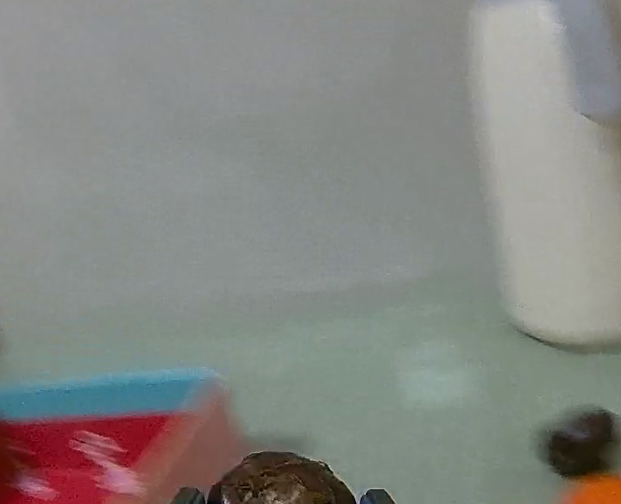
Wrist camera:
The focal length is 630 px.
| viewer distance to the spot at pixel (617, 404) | 12 inches |
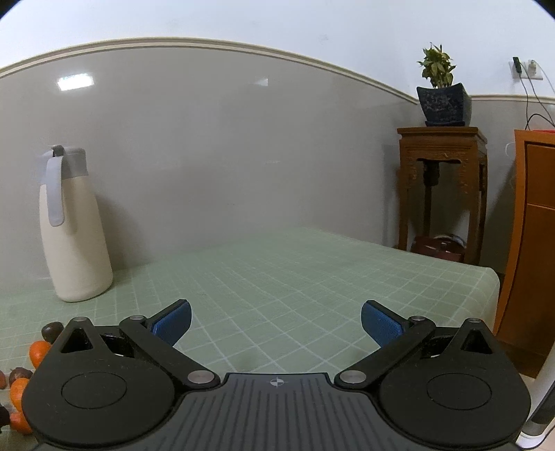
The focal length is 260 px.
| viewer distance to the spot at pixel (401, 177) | 34 inches |
